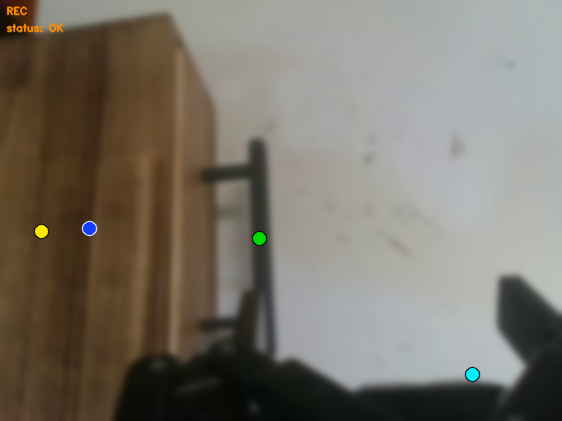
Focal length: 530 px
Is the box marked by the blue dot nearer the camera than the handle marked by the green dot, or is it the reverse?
the box
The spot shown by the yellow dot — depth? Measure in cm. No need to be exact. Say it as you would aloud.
thirty-six centimetres
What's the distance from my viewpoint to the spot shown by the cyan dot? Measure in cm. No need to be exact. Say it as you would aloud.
forty-two centimetres
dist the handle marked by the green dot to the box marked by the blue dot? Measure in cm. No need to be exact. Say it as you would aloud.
thirteen centimetres
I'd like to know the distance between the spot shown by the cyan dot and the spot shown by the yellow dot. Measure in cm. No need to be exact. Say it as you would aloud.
thirty-four centimetres
